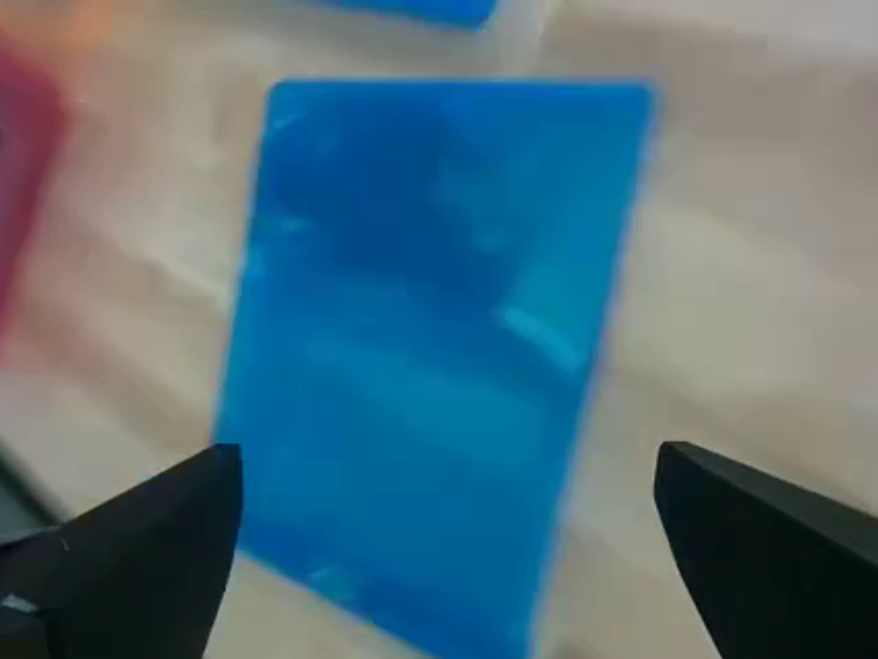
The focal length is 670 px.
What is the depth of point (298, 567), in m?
0.24
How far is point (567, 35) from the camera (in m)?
0.19
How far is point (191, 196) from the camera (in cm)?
28.0
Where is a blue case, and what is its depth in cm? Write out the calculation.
Location: (444, 187)
Edges: (352, 611), (466, 83)
Apparent size = √((466 - 352)² + (611 - 83)²) = 540 px
Real size ≈ 17.4 cm
Depth = focal length · real size / apparent size = 670 · 17.4 / 540 = 21.6 cm
